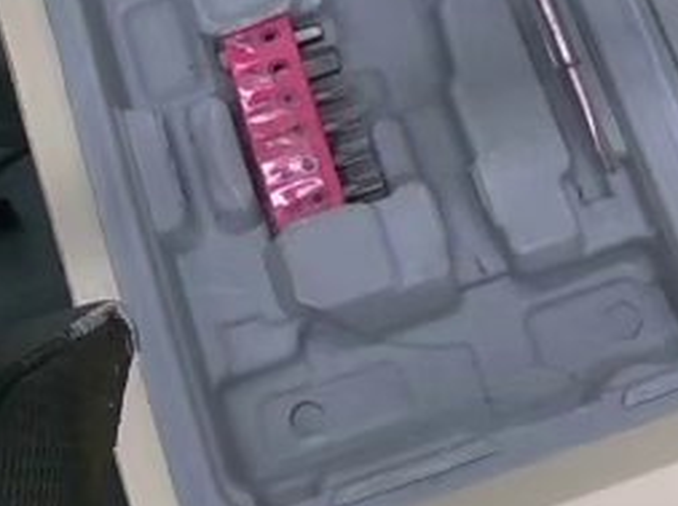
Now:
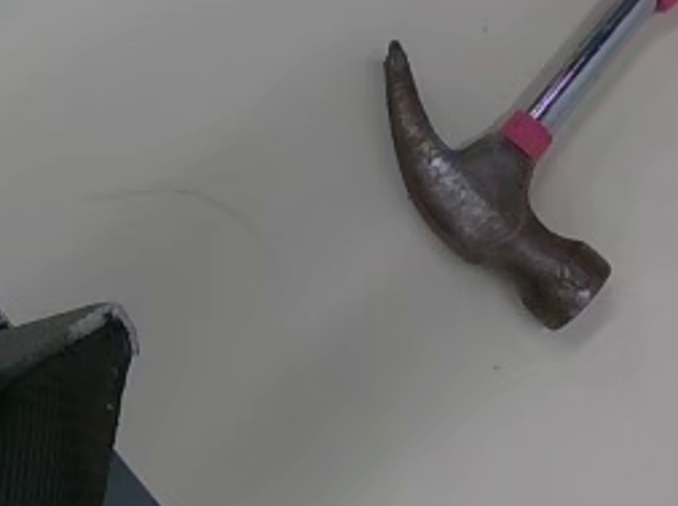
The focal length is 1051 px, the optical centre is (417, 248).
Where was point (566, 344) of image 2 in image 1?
out of view
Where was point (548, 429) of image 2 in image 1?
out of view
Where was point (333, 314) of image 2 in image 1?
out of view
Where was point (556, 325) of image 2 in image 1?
out of view
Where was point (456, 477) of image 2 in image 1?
out of view
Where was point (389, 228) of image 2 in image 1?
out of view
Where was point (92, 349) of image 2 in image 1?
on the gripper
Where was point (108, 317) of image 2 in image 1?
on the gripper
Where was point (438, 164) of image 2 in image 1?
out of view
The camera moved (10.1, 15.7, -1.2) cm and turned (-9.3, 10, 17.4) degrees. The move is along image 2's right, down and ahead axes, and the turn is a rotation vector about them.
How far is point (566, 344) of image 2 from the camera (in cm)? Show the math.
Same point in image 1: out of view, so can't triangulate
Depth by eye ~ 24.0 cm
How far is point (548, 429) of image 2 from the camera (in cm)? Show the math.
Same point in image 1: out of view, so can't triangulate
Depth by eye ~ 23.7 cm
